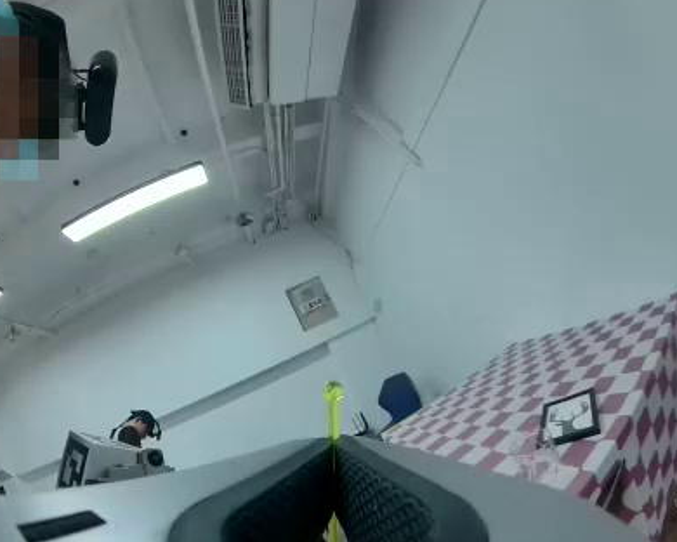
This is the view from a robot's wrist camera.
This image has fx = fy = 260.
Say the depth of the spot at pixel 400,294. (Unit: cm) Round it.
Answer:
254 cm or so.
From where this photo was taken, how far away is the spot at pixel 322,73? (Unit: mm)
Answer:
That's 1627 mm.
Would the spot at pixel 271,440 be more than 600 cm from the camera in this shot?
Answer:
nope
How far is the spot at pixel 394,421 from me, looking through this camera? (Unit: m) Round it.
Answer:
Estimated at 2.27 m.
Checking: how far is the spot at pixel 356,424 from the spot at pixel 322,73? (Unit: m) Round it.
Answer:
Just about 3.14 m.
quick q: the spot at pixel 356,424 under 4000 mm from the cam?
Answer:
yep
